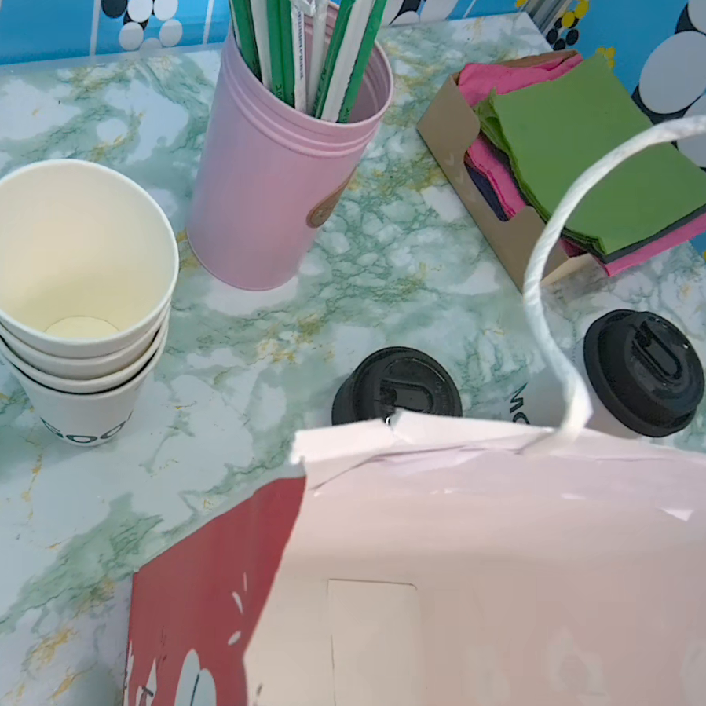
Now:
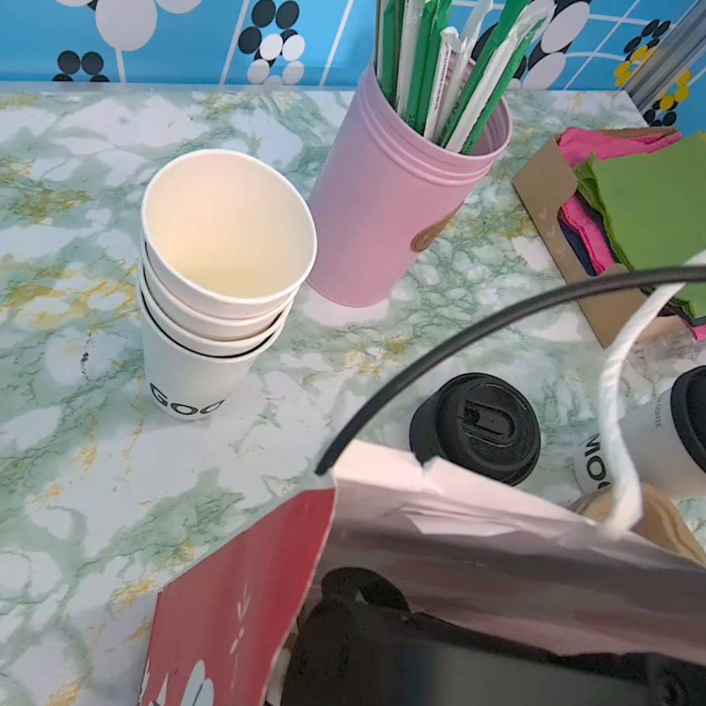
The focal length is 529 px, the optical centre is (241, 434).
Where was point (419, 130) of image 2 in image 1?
[290, 102]
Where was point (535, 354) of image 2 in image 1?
[454, 312]
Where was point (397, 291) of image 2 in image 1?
[306, 266]
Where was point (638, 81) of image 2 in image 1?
[537, 1]
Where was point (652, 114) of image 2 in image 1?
[555, 33]
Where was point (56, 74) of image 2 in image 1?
out of view
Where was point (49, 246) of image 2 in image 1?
out of view
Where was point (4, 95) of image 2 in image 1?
out of view
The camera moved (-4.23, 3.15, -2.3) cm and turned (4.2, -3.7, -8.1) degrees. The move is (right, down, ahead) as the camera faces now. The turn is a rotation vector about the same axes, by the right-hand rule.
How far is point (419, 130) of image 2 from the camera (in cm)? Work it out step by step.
Match in image 1: (290, 102)
Lens distortion: small, but non-square pixels can throw off triangulation
Estimated depth ≈ 33.1 cm
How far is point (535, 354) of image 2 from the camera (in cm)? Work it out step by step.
Match in image 1: (454, 312)
Lens distortion: small, but non-square pixels can throw off triangulation
Estimated depth ≈ 50.4 cm
